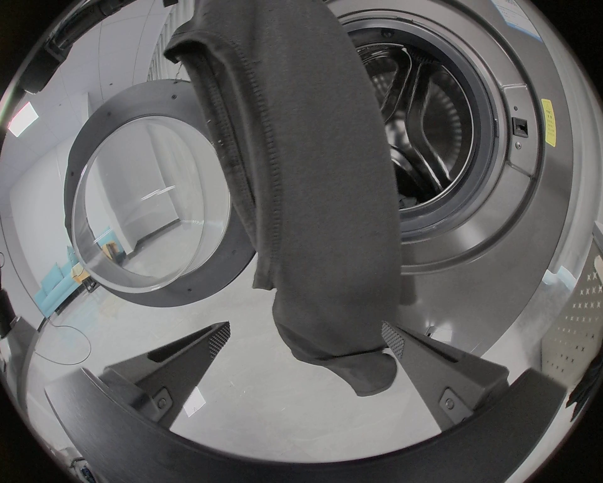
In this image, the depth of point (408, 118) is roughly 0.312 m.
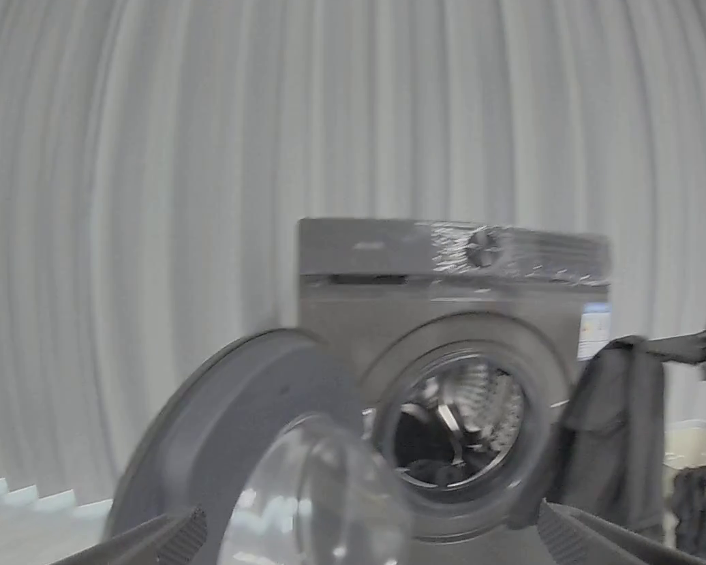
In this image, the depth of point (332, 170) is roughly 0.986 m.
